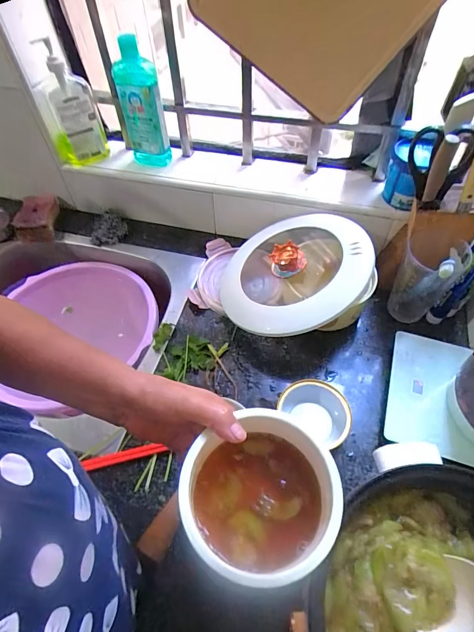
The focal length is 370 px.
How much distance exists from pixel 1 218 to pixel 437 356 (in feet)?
2.717

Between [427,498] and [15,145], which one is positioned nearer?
[427,498]

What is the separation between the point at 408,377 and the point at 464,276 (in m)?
0.168

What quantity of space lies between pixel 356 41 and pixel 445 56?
264 millimetres

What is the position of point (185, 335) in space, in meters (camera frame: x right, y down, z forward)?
(-0.089, 0.034, 0.623)

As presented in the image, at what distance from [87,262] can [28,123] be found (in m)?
0.282

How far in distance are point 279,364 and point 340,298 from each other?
146mm

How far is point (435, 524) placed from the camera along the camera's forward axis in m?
0.379

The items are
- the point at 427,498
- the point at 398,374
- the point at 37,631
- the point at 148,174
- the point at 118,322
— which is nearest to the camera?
the point at 37,631

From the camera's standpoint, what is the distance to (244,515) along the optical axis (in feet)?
1.049

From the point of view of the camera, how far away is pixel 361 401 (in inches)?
21.49

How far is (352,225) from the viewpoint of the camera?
602mm

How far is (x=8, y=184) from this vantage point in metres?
0.845

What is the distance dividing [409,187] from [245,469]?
0.524m

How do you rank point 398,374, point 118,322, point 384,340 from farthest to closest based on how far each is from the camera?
point 118,322, point 384,340, point 398,374

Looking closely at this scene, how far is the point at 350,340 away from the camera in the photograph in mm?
610

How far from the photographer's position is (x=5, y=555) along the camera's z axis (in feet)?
0.708

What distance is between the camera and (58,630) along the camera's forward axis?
234mm

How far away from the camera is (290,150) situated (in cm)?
76.5

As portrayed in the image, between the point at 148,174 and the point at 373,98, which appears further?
the point at 148,174

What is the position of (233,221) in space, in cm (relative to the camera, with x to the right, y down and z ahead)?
(-0.7, -18.9, 73.0)

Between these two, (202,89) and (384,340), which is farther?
(202,89)

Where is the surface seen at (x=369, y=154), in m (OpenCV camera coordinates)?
(0.254, -0.309, 0.697)
